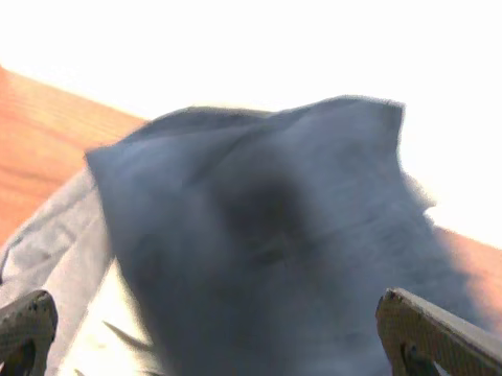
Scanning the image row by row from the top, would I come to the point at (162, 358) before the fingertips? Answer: No
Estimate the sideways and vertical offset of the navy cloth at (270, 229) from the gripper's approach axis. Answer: Right by 40 mm, down by 66 mm
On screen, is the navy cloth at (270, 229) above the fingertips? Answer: Yes
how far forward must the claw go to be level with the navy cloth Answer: 144 mm
